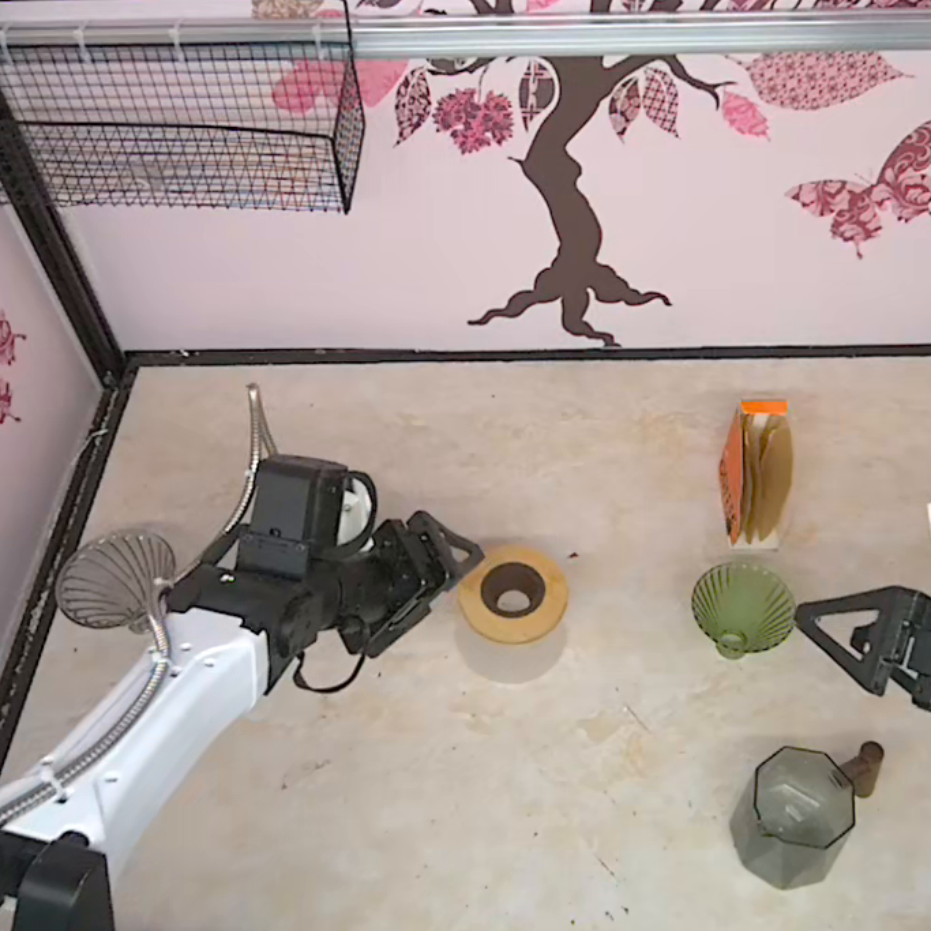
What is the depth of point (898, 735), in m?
0.926
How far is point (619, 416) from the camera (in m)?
1.171
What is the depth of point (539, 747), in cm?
91.6
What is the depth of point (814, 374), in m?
1.218
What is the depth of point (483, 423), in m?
1.163
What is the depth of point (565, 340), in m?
1.247
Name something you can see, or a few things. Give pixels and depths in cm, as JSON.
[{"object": "brown paper filter stack holder", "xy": [758, 446], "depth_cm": 104.5}, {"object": "grey glass server with knob", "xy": [795, 814], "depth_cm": 92.0}]
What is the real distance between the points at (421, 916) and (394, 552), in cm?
31.5
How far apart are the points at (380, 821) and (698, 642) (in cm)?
32.6
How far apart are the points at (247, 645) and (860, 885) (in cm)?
57.3
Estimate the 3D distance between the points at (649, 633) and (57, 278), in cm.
77.0
